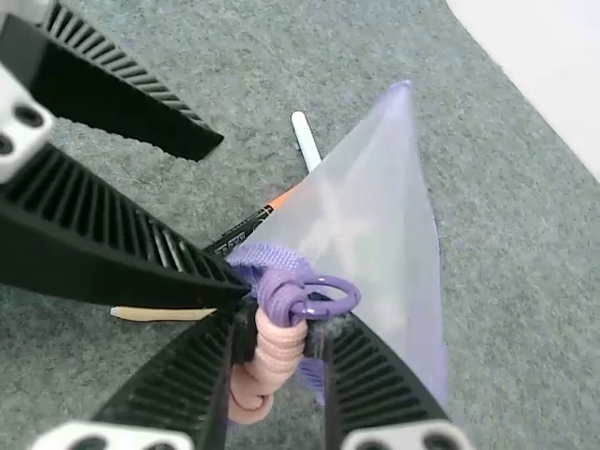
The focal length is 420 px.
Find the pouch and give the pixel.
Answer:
(375, 226)

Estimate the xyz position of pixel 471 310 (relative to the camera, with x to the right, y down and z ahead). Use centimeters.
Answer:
(12.3, 6.5, 32.4)

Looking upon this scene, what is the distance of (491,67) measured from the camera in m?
0.46

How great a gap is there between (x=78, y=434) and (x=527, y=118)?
1.587ft

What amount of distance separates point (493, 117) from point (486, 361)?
0.810 feet

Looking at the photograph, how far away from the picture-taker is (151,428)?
7.4cm

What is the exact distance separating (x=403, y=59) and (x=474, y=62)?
0.09 metres

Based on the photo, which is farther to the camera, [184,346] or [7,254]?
[184,346]

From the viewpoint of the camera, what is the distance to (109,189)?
0.11 meters

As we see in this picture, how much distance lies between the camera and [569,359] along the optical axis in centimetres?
33.3

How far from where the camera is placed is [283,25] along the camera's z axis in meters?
0.39

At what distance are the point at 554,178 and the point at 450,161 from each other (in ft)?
0.39

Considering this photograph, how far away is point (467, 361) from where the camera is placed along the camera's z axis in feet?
1.00

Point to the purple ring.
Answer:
(323,295)

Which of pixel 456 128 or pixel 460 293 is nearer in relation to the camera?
pixel 460 293

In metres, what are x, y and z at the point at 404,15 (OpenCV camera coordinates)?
(0.101, -0.225, 0.454)

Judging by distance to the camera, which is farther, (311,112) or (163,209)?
(311,112)

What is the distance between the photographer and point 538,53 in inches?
17.11

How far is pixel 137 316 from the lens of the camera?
9.65 inches
